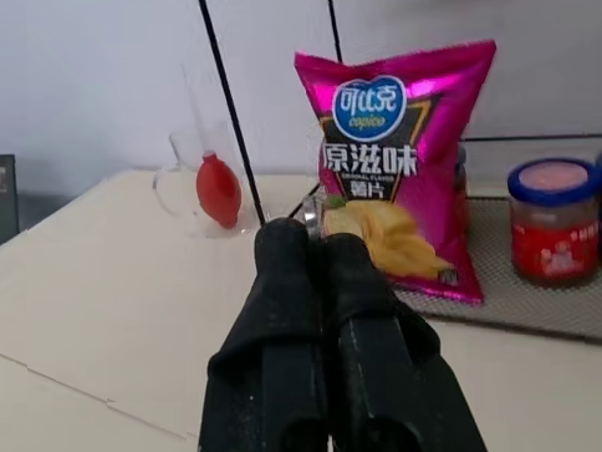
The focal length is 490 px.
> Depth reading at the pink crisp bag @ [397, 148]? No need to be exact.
358 millimetres
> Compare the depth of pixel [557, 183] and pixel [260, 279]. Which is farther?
pixel [557, 183]
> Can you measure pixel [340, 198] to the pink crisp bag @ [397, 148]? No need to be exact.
63 millimetres
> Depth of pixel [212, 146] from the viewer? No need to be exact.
542 millimetres
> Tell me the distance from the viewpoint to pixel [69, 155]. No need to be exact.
973 millimetres
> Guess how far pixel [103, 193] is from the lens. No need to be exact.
813 millimetres
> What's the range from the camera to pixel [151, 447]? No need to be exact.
337 millimetres
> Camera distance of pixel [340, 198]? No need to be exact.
396 millimetres
